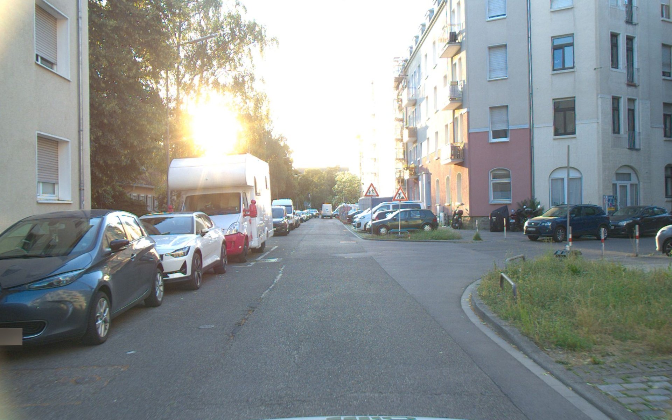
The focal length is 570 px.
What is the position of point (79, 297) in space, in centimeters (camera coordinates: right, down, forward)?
(-288, 95, 622)

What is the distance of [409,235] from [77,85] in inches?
653

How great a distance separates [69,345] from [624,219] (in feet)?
85.3

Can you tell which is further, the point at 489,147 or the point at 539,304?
the point at 489,147

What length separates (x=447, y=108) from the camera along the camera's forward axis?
37.1 meters

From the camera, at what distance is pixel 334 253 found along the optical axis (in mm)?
19901

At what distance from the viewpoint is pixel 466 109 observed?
34706mm

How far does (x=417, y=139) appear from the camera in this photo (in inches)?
2112

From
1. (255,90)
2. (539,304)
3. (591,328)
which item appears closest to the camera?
(591,328)

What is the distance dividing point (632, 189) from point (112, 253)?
32.8m

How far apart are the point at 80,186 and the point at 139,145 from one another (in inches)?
275

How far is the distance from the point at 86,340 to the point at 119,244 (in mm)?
1345

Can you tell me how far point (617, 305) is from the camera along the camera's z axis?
7.46m

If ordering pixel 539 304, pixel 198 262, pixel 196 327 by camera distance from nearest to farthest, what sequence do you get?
1. pixel 196 327
2. pixel 539 304
3. pixel 198 262

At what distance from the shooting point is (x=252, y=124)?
101 feet

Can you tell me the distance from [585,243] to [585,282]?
14238 mm

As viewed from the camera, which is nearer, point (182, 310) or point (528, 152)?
point (182, 310)

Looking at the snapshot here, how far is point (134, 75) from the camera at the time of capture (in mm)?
21624

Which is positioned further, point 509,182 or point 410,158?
point 410,158

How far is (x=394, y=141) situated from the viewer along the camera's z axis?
196 feet

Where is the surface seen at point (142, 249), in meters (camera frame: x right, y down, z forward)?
(-3.00, 0.62, 8.53)

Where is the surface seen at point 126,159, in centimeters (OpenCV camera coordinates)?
(-845, -175, 2219)

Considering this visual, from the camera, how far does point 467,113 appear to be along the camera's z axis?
114 ft
